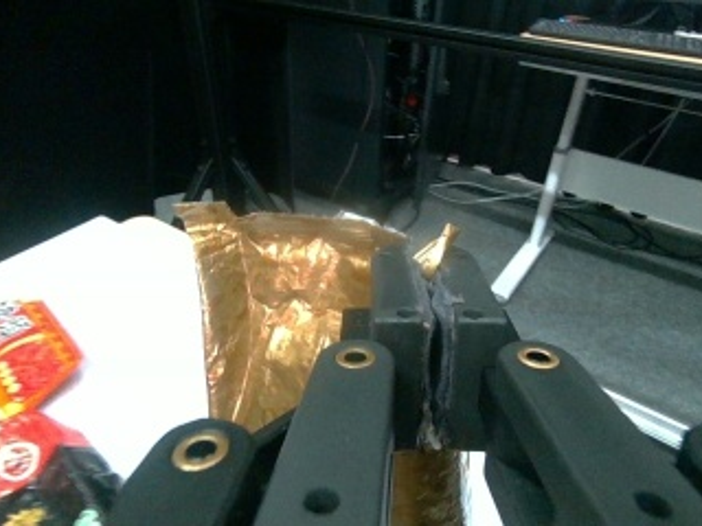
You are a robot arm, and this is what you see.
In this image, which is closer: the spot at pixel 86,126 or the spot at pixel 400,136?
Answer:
the spot at pixel 86,126
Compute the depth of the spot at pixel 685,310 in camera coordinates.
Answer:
5 feet
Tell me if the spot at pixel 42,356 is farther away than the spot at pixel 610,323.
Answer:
no
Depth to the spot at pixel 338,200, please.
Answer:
6 feet
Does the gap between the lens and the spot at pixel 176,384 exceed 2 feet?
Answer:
no
